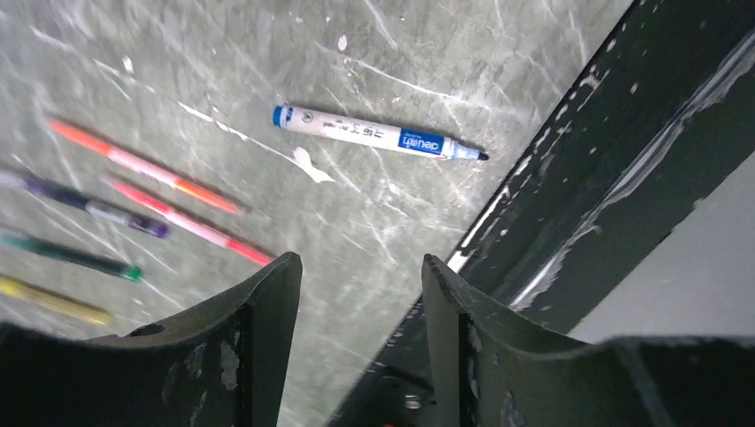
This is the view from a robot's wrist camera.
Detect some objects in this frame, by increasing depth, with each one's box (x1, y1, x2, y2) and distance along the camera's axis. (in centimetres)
blue whiteboard marker: [272, 105, 489, 160]; 23.9 cm
red marker: [103, 177, 272, 266]; 29.2 cm
purple marker: [0, 169, 168, 238]; 29.3 cm
green marker: [0, 227, 142, 281]; 31.6 cm
yellow marker: [0, 277, 111, 325]; 34.2 cm

